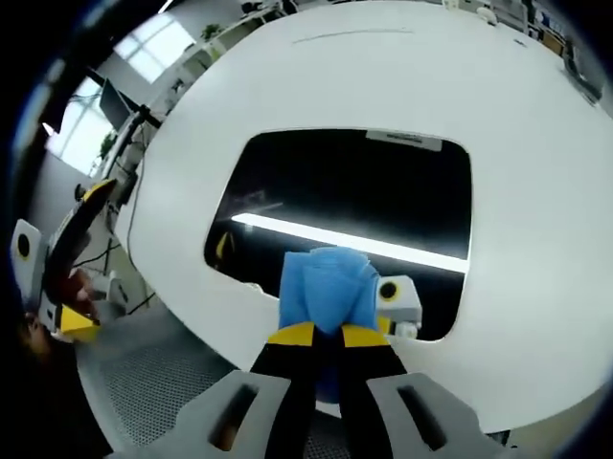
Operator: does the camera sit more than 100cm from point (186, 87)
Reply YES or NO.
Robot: YES
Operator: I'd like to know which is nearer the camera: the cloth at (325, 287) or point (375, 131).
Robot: cloth at (325, 287)
